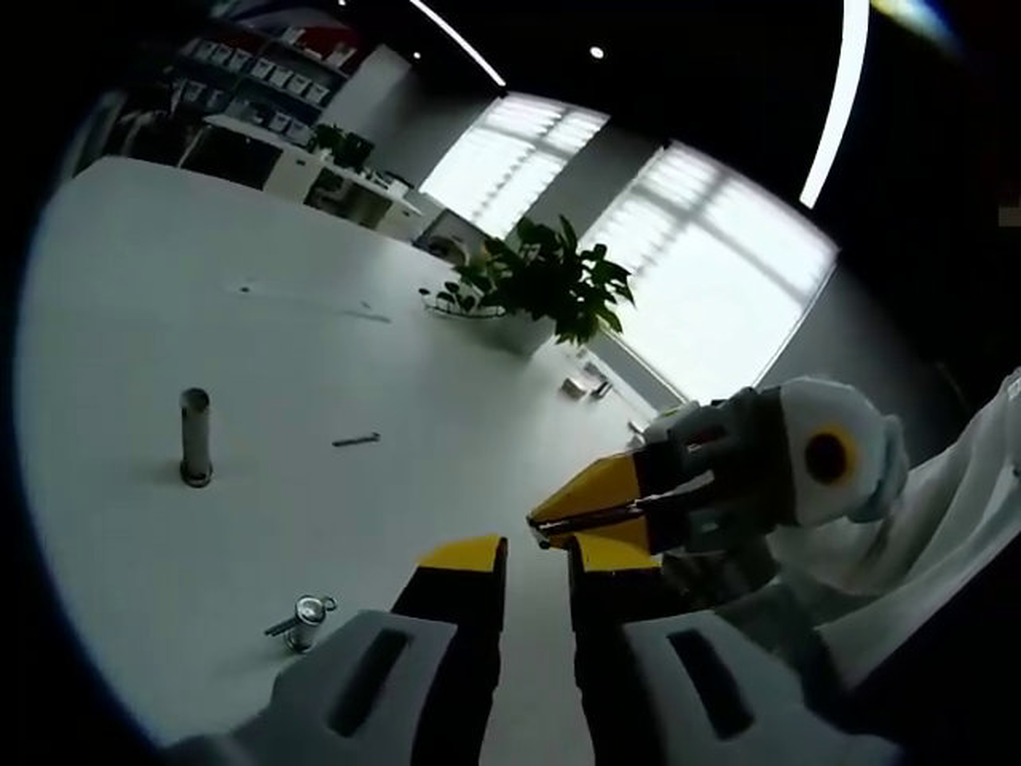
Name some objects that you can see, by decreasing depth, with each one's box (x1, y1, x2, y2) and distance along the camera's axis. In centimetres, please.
1. green potted plant: [308, 123, 345, 160], 196.7 cm
2. white desk: [179, 115, 421, 220], 171.0 cm
3. green potted plant: [434, 217, 633, 356], 79.8 cm
4. metal pin with ring: [263, 595, 337, 653], 10.2 cm

